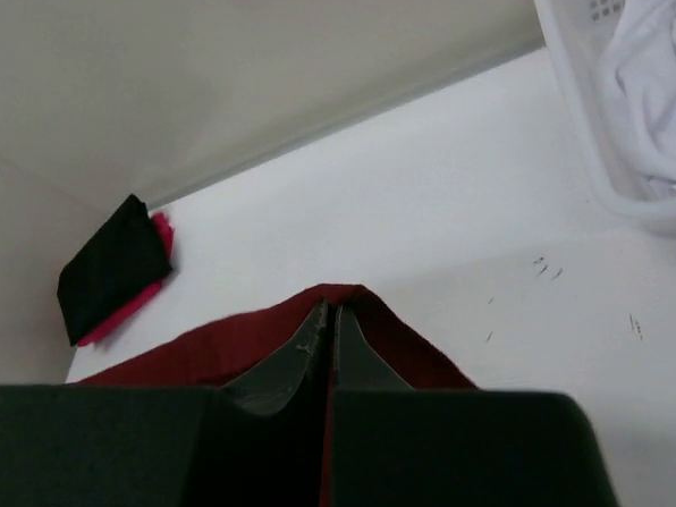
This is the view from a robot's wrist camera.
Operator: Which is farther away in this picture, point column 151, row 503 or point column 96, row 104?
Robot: point column 96, row 104
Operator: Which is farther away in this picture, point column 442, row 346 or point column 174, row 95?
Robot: point column 174, row 95
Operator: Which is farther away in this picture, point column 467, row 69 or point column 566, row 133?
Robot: point column 467, row 69
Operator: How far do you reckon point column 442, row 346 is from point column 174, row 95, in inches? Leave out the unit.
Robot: 21.5
